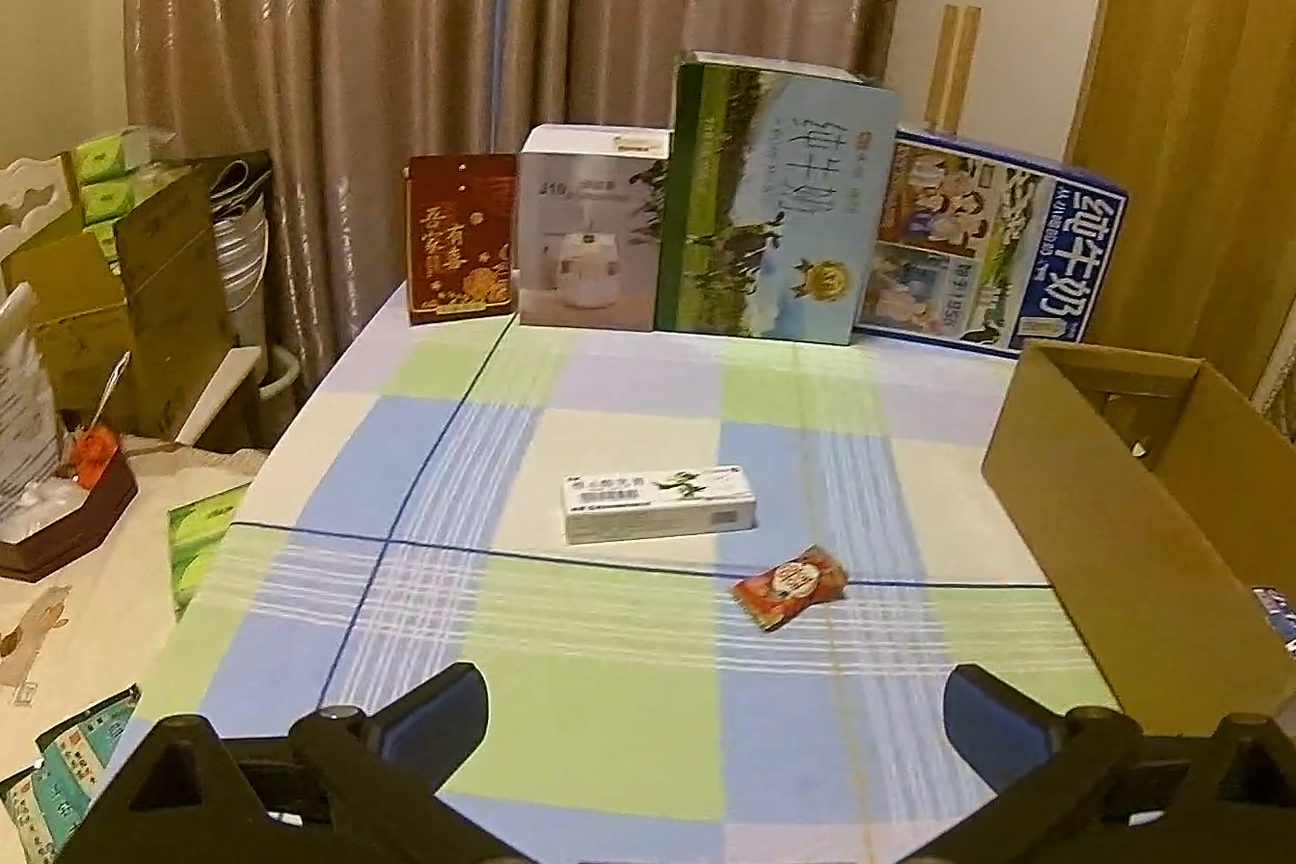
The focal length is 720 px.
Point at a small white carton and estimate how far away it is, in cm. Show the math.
Position in the image: (689, 499)
Edge pixels: (563, 510), (754, 498)
Size in the image = √((754 − 563)² + (510 − 498)²) = 191 px
Real size ≈ 12.6 cm
Depth = focal length × real size ÷ size in the image = 720 × 12.6 ÷ 191 = 47.5 cm
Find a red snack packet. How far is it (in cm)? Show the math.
Position in the image: (775, 596)
Edge pixels: (746, 610), (839, 564)
Size in the image = √((839 − 746)² + (610 − 564)²) = 104 px
Real size ≈ 6.8 cm
Depth = focal length × real size ÷ size in the image = 720 × 6.8 ÷ 104 = 47.1 cm
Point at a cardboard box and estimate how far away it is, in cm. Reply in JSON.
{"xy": [1156, 499], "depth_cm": 36.6}
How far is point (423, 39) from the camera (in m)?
1.203
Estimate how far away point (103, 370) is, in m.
0.814
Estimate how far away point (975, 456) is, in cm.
60.1
